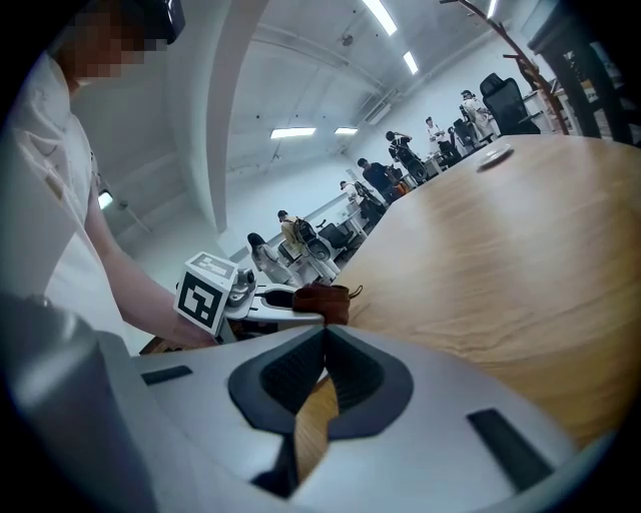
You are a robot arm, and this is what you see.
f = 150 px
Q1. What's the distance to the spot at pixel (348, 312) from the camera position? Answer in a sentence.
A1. Relative to the camera, the spot at pixel (348, 312) sits at a depth of 0.7 ft.

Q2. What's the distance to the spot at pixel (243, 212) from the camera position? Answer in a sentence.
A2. Relative to the camera, the spot at pixel (243, 212) sits at a depth of 9.5 ft.

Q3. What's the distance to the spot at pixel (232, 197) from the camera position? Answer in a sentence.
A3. Relative to the camera, the spot at pixel (232, 197) sits at a depth of 9.3 ft.

